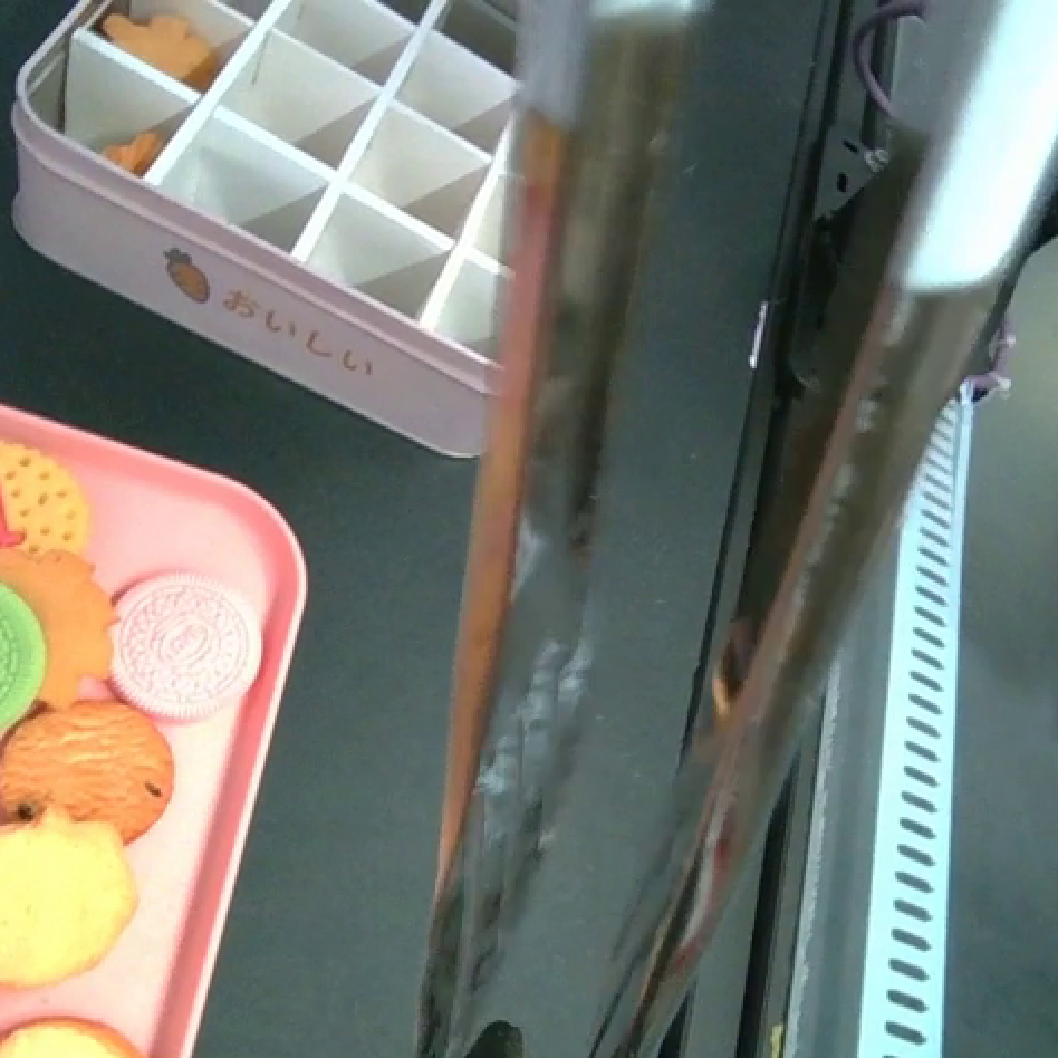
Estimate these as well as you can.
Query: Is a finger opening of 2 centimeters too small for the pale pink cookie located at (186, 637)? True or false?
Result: True.
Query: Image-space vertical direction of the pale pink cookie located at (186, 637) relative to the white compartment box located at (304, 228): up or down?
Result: Down.
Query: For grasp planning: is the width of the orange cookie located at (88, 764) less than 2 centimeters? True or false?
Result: False.
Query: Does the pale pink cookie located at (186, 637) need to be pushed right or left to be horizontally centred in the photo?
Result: Right.
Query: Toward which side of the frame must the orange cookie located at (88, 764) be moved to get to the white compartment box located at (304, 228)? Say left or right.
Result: Right.
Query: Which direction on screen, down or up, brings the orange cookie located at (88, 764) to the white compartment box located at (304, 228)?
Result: Up.
